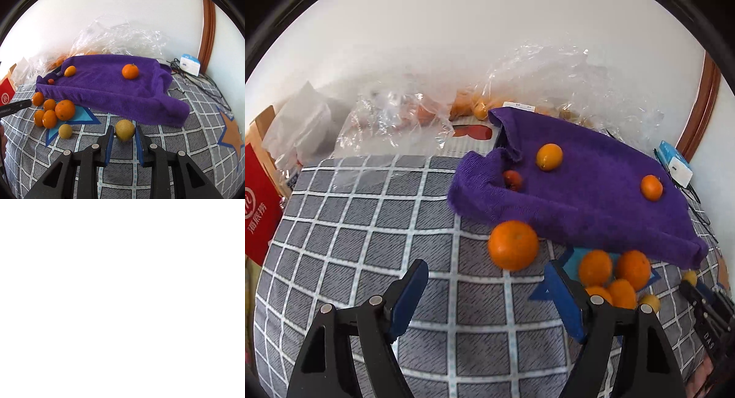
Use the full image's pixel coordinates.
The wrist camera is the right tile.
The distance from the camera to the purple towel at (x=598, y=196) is 206 millimeters.
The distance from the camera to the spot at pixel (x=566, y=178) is 220 millimeters.
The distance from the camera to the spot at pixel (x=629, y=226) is 142 millimeters.
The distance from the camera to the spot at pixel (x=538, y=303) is 129 millimeters.
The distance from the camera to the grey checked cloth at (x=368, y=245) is 143 millimeters.
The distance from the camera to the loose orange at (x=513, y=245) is 132 millimeters.
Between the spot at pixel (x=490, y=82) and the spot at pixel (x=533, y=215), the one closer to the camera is the spot at pixel (x=533, y=215).
